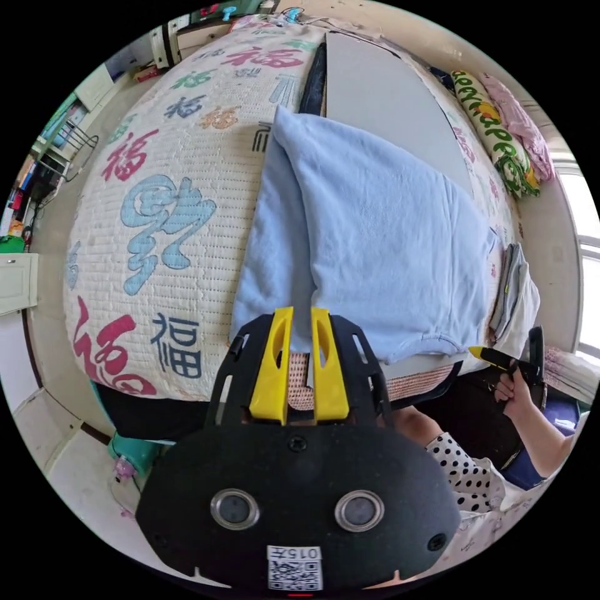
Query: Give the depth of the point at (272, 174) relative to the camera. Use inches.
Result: The depth is 9.8 inches.
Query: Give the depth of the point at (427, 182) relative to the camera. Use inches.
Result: The depth is 12.1 inches.
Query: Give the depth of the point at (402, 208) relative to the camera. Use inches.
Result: The depth is 12.1 inches.
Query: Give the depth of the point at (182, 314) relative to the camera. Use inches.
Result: The depth is 10.4 inches.
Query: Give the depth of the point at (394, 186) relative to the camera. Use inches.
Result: The depth is 11.5 inches.
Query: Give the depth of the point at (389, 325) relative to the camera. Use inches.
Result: The depth is 13.3 inches.
